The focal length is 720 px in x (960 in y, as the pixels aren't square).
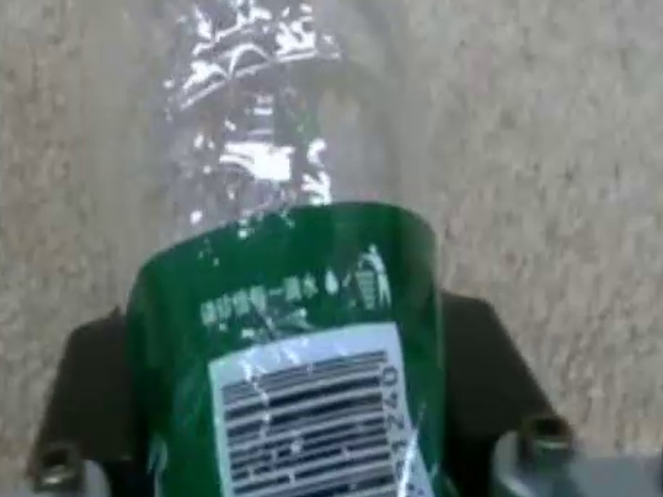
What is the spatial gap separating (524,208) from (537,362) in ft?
0.079

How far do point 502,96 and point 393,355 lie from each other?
0.072 meters

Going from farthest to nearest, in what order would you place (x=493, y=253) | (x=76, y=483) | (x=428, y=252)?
(x=493, y=253), (x=428, y=252), (x=76, y=483)

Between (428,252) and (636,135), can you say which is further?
(636,135)

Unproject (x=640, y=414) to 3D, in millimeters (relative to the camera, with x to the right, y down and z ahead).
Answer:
(59, 24, 152)

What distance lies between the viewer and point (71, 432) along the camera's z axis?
4.04 inches

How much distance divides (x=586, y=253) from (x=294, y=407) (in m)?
0.083

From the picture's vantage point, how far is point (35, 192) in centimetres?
12.5

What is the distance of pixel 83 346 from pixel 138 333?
0.045 feet

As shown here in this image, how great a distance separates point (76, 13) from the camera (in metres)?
0.136

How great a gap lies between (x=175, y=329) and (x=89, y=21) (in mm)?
59

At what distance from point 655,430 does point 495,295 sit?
37 millimetres

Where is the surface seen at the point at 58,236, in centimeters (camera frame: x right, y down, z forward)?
(-5.0, -0.2, 12.5)

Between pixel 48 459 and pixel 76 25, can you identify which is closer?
pixel 48 459

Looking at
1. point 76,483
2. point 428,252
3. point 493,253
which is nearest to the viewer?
point 76,483

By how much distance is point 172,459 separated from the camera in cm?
10.1

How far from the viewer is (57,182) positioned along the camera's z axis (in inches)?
5.00

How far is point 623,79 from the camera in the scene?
17.1 centimetres

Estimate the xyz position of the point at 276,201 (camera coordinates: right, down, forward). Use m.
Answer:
(-0.008, -0.005, 0.104)

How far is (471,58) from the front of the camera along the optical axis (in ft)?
0.526

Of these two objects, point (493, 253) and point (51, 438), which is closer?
point (51, 438)

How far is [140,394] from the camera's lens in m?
0.109

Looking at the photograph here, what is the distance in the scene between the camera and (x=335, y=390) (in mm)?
100
